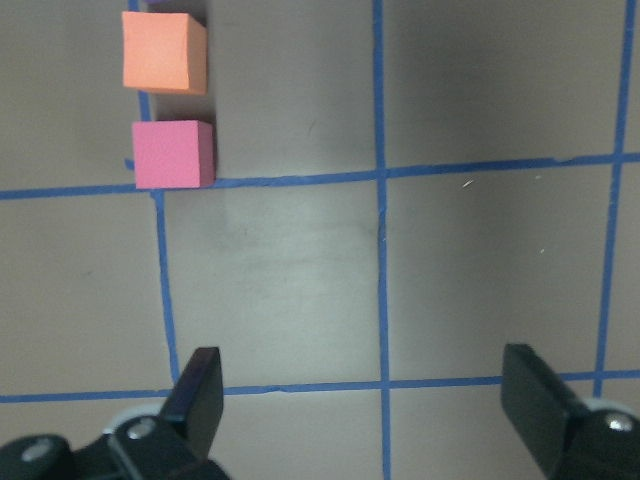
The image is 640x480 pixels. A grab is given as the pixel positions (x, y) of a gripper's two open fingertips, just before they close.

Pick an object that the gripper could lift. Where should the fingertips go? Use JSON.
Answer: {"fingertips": [[131, 142], [223, 149]]}

